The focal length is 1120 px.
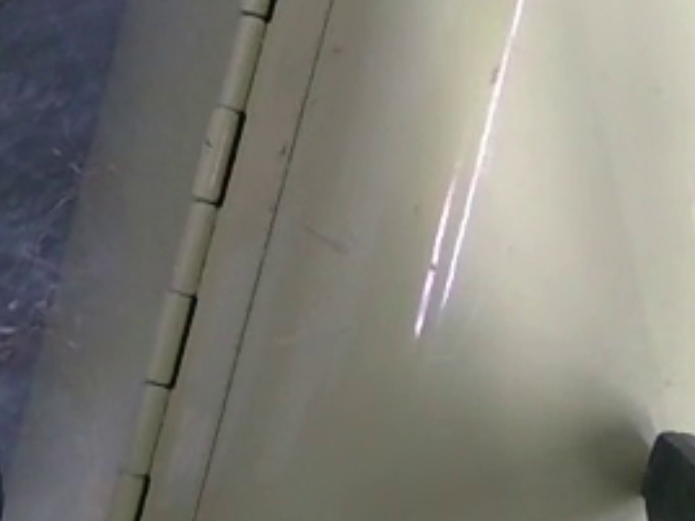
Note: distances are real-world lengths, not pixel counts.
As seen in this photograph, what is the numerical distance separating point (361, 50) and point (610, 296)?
1.84 inches

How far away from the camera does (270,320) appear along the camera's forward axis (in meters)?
0.138

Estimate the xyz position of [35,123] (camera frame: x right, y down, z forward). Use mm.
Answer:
(-85, -37, 307)

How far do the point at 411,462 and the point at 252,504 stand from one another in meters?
0.020

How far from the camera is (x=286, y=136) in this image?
139 millimetres

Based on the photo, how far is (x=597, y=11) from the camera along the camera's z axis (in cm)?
14.5

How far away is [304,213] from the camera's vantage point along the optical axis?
0.137 metres

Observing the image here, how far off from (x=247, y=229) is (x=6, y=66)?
0.189 metres

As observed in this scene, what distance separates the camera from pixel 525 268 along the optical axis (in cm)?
14.4

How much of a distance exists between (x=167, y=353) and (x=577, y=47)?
0.065 meters

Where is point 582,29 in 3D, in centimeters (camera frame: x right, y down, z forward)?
(3.0, -2.9, 14.4)

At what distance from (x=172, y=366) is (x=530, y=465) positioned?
49 mm

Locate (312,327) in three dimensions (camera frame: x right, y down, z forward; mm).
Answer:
(-4, 8, 137)

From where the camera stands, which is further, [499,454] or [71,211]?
[71,211]

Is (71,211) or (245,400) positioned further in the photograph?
(71,211)

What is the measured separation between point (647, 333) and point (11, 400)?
8.28 inches

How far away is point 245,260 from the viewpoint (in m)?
0.139

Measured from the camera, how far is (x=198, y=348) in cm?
14.0

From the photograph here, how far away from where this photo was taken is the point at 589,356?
0.150m

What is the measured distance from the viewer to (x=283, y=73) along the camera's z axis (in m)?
0.139
